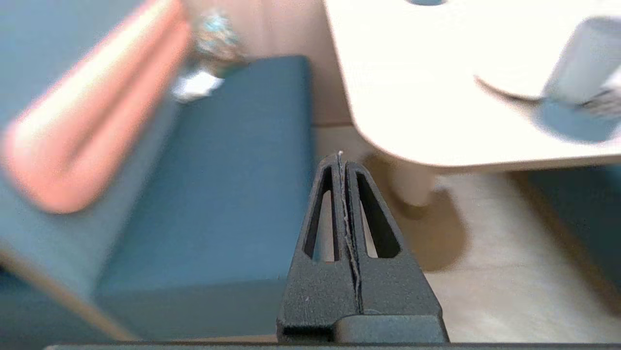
Q1. Tell me the distance from the camera to point (x=591, y=93). No need to be exact. Reply in plain English.
A1. The depth of point (x=591, y=93) is 47 cm.

Q2. Tell me the distance from the camera to point (x=614, y=106). No need to be exact. Reply in plain English.
A2. The depth of point (x=614, y=106) is 47 cm.

Q3. Tell me the distance from the camera to point (x=594, y=105). No need to be exact. Reply in plain English.
A3. The depth of point (x=594, y=105) is 48 cm.

Q4. Say how far point (x=594, y=105) is from point (x=614, y=106). No need to be exact. Reply in plain English.
A4. Straight-line distance, point (x=594, y=105) to point (x=614, y=106): 3 cm.

